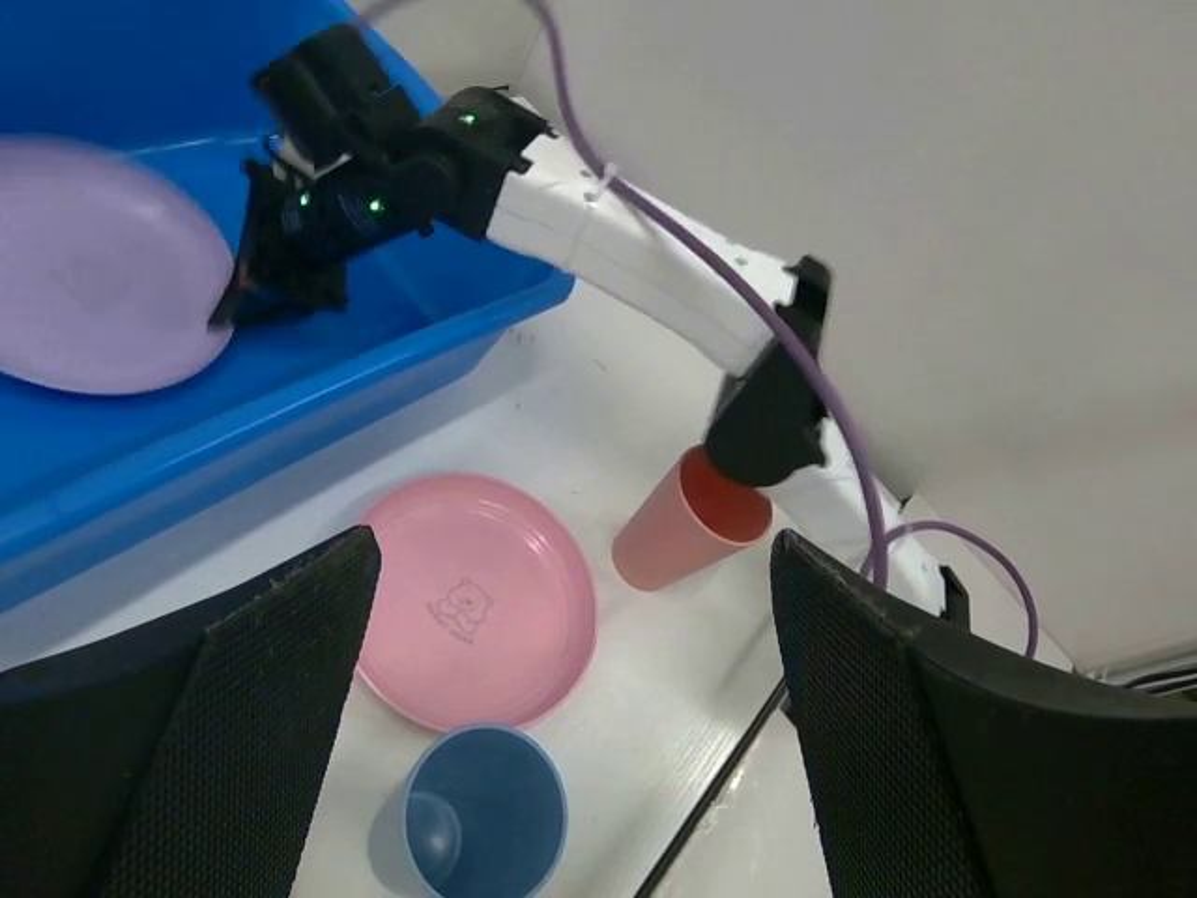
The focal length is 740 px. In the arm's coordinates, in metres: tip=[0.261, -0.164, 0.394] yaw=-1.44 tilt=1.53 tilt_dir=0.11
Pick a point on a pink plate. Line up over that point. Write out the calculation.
Pink plate: pixel (479, 635)
Going straight down, the gripper lands at: (296, 834)
Gap right in the image ≈ 0.095 m
Gap up in the image ≈ 0.140 m
Image right, in the arm's axes = (cos(yaw), sin(yaw)) = (cos(-1.44), sin(-1.44)) = (0.130, -0.991)
Image up, in the arm's axes = (-sin(yaw), cos(yaw)) = (0.991, 0.130)
Move = gap right · image right + gap up · image up = 0.095 · (0.130, -0.991) + 0.140 · (0.991, 0.130) = (0.151, -0.076) m
Goal = tip + move = (0.261, -0.164) + (0.151, -0.076) = (0.412, -0.240) m
Distance to move = √(0.151² + (-0.076)²) = 0.169 m
Lined up before moving (within 0.02 m)? 0.169 ≥ 0.02, so no
